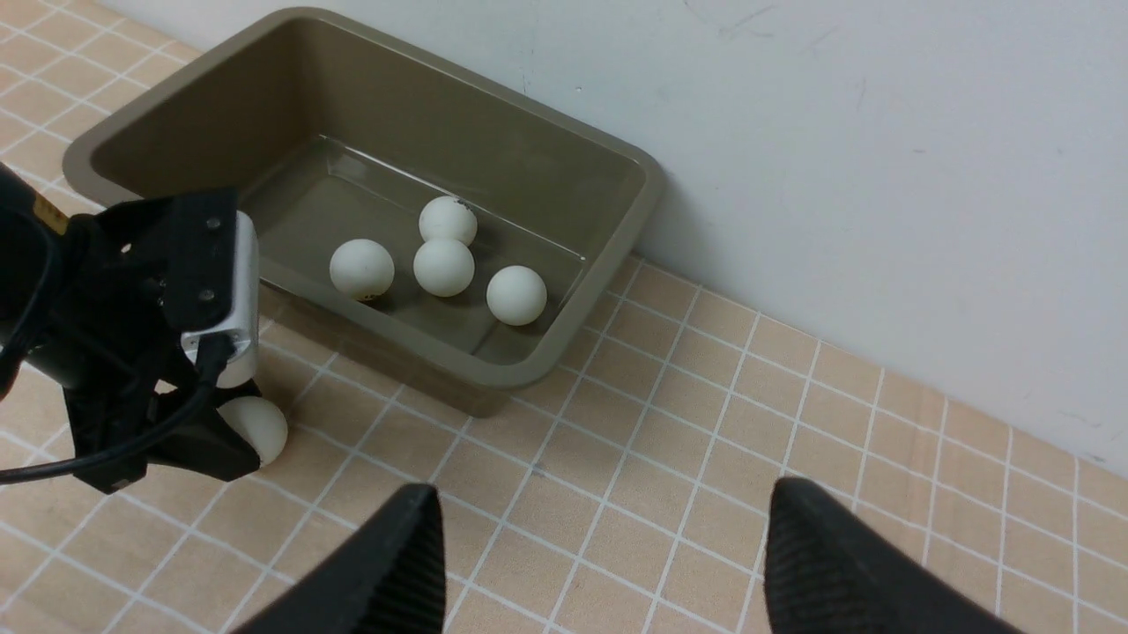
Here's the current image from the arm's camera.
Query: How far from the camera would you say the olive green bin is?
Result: Approx. 62.8 centimeters
